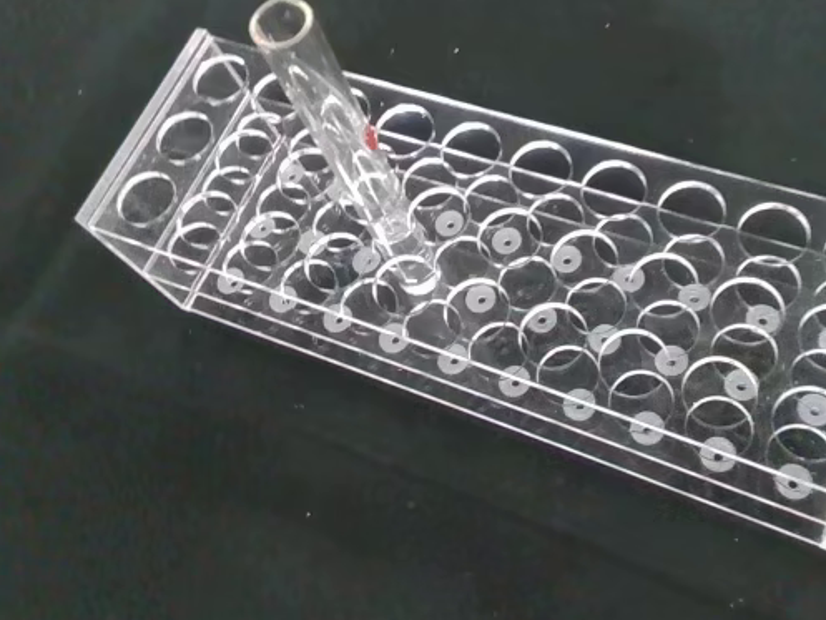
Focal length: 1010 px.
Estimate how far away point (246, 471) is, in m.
0.35
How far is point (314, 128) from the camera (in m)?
0.28
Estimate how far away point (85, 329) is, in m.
0.39
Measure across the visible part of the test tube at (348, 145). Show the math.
Actual size: about 1.5 cm
Edges: (326, 157), (373, 133)
Size in the image = sqrt((373 - 326)^2 + (157 - 133)^2) = 53 px
